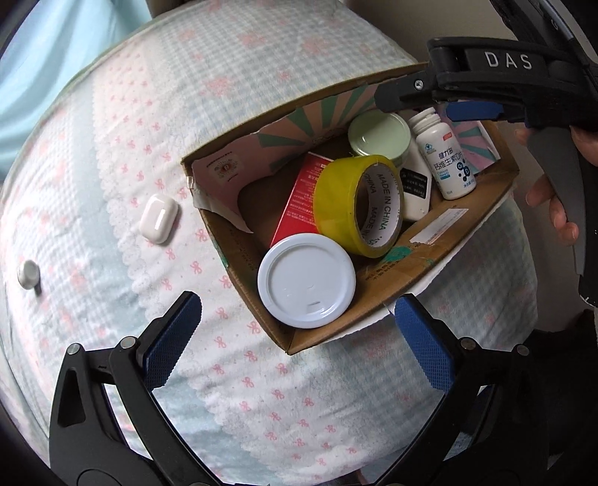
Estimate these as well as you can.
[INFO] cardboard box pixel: column 430, row 258
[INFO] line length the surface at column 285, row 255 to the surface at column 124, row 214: 24.5 centimeters
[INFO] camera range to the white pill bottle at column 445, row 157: 19.9 centimeters
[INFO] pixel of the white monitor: not in view
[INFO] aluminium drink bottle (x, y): can't see any aluminium drink bottle
